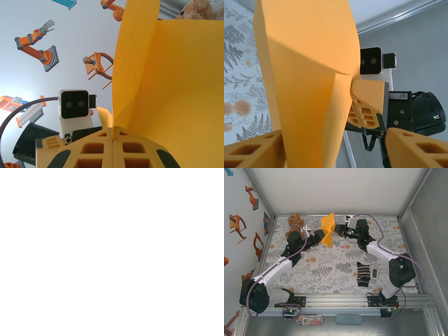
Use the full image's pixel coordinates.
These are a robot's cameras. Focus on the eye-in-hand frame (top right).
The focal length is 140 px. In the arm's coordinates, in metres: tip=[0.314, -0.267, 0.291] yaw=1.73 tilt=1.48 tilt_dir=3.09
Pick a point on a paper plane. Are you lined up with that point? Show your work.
Paper plane: at (308, 87)
Going straight down, the gripper lands at: (334, 136)
Gap right in the image ≈ -0.039 m
Gap up in the image ≈ 0.008 m
Image right, in the arm's axes = (cos(yaw), sin(yaw)) = (cos(1.73), sin(1.73)) = (-0.159, 0.987)
Image up, in the arm's axes = (-sin(yaw), cos(yaw)) = (-0.987, -0.159)
Move = gap right × image right + gap up × image up = -0.039 × (-0.159, 0.987) + 0.008 × (-0.987, -0.159) = (-0.002, -0.040) m
Goal = tip + move = (0.314, -0.267) + (-0.002, -0.040) = (0.312, -0.307) m
Length of the move = √((-0.002)² + (-0.040)²) = 0.040 m
Lined up (within 0.02 m)? 0.040 ≥ 0.02, so no
